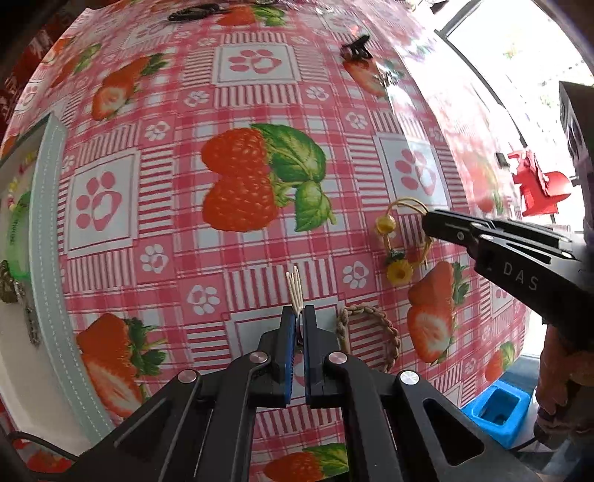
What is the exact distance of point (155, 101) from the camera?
12.8 centimetres

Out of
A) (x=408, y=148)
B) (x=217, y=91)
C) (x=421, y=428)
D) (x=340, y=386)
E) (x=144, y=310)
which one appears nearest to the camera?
(x=421, y=428)

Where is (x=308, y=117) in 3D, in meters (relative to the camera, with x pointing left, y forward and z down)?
(-0.007, 0.154, -0.105)

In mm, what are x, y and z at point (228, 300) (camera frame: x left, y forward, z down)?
(43, 131, 28)

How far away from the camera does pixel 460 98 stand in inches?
8.57

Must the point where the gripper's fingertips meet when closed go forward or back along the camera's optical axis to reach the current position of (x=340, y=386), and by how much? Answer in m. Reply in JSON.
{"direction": "back", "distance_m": 0.066}

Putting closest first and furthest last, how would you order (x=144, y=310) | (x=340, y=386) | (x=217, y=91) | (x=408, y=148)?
(x=340, y=386)
(x=144, y=310)
(x=217, y=91)
(x=408, y=148)

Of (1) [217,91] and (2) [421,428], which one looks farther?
(1) [217,91]

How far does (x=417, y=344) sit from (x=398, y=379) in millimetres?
119

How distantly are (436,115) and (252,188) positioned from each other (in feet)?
0.732

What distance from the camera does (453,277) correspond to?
0.558 ft

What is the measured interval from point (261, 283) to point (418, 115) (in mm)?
224

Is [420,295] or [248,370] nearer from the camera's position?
[248,370]

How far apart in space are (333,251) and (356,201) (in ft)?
0.134

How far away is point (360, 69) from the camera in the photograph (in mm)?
175

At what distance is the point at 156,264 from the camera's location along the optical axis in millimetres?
122

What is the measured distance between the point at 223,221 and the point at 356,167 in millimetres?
103

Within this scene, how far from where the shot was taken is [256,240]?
13.7cm

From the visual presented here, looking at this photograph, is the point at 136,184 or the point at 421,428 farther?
the point at 136,184

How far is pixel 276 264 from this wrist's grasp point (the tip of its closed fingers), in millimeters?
32

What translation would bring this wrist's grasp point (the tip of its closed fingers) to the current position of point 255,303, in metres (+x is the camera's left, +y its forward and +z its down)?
(0.026, 0.004, -0.005)

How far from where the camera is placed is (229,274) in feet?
0.433

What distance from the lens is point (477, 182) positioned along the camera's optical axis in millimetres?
195

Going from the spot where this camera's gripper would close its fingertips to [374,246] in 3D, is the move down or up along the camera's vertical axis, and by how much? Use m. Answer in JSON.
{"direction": "up", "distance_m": 0.040}

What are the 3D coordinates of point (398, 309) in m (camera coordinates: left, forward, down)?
(-0.073, 0.155, 0.041)

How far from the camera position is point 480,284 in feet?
0.591

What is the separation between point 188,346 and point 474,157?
0.341m
